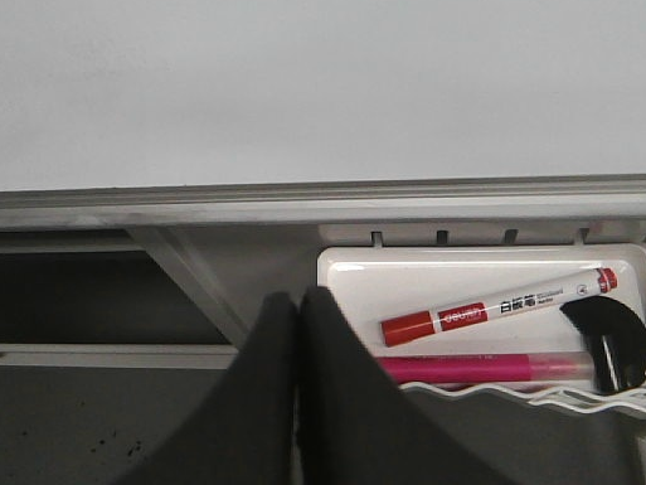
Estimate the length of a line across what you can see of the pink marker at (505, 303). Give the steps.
Actual size ~ 14.5 cm
Endpoints: (382, 334), (616, 276)
Size in the image = sqrt((616 - 382)**2 + (334 - 276)**2) = 241 px
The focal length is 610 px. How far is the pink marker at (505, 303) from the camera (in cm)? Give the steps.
Distance from the camera = focal length * actual size / size in the image = 610 * 14.5 / 241 = 36.7 cm
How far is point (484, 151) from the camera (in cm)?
24.8
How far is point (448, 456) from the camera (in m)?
0.07
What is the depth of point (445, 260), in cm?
40.1
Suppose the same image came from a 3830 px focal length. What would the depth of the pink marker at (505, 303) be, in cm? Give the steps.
Distance from the camera = focal length * actual size / size in the image = 3830 * 14.5 / 241 = 230.4 cm
